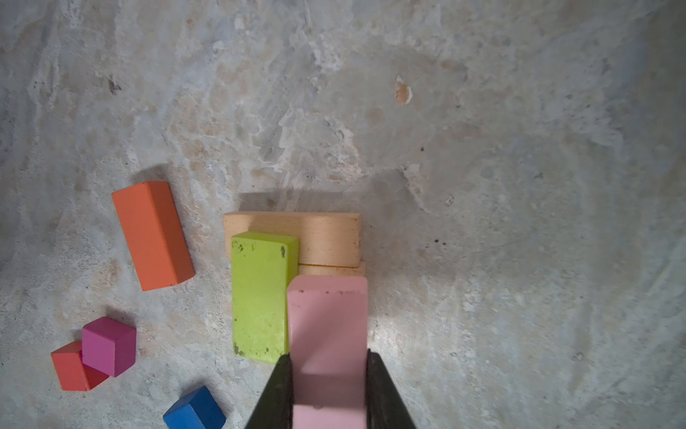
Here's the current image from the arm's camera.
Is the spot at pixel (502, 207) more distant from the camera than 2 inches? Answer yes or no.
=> Yes.
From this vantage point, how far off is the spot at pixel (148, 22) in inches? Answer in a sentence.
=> Relative to the camera, the spot at pixel (148, 22) sits at a depth of 5.4 inches.
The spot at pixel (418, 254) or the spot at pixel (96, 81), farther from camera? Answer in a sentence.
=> Out of the spot at pixel (418, 254) and the spot at pixel (96, 81), the one further from the camera is the spot at pixel (96, 81).
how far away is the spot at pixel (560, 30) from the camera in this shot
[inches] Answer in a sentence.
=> Looking through the camera, the spot at pixel (560, 30) is about 3.9 inches away.
